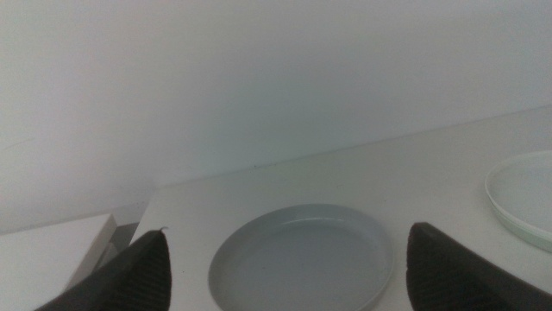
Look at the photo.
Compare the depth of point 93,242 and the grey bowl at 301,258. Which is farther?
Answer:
point 93,242
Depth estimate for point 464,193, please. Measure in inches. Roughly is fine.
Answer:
about 19 in
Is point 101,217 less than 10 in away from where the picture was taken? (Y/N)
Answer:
N
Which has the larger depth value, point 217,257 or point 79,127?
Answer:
point 79,127
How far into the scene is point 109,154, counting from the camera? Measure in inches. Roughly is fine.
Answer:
about 25 in
